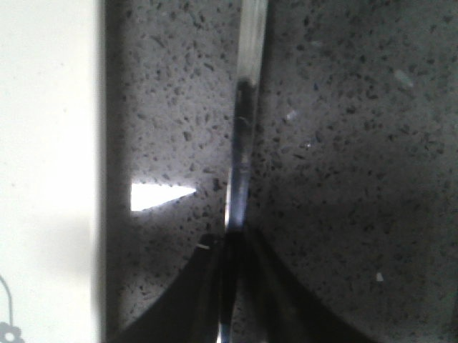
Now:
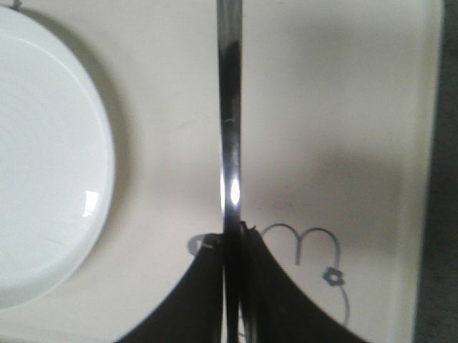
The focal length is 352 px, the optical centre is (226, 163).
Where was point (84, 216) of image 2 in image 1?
out of view
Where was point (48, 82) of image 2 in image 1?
out of view
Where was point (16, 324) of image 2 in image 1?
out of view
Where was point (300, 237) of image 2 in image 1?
out of view
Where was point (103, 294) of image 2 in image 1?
out of view
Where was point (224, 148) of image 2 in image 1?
moved
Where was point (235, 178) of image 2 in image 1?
moved
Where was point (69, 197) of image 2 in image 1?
out of view
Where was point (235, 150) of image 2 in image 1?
moved
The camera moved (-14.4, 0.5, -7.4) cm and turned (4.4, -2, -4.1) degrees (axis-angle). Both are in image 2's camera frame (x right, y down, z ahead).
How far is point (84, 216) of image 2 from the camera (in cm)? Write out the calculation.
Same point in image 1: out of view, so can't triangulate
Estimated depth ≈ 21.1 cm
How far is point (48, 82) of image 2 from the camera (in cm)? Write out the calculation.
Same point in image 1: out of view, so can't triangulate
Estimated depth ≈ 21.3 cm
